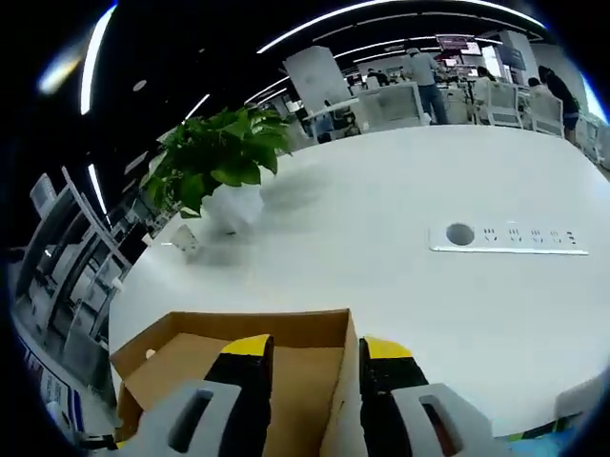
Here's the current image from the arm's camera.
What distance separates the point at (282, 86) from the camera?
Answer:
About 397 cm.
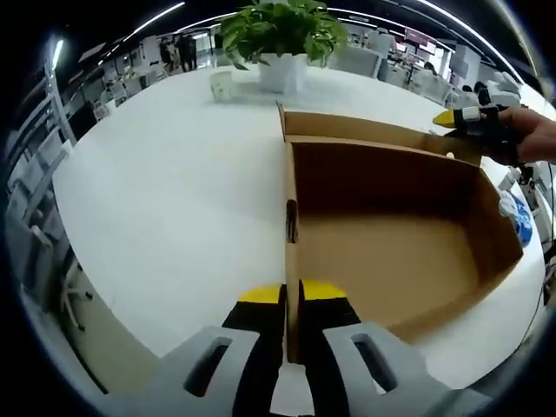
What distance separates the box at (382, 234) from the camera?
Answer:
About 18 cm.
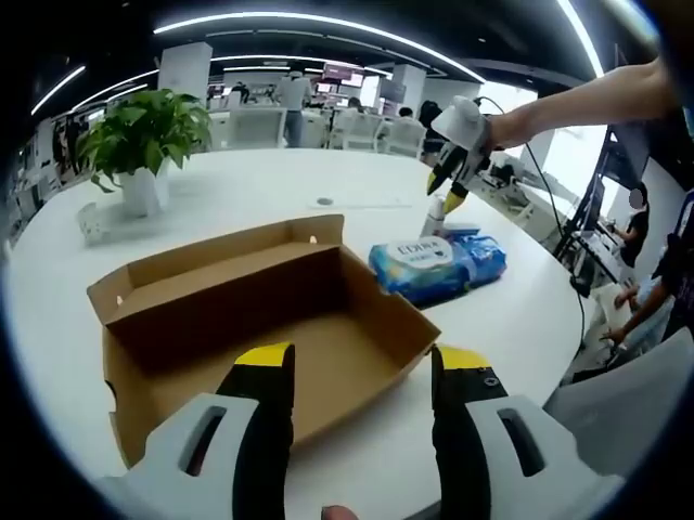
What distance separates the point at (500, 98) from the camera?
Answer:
About 390 cm.
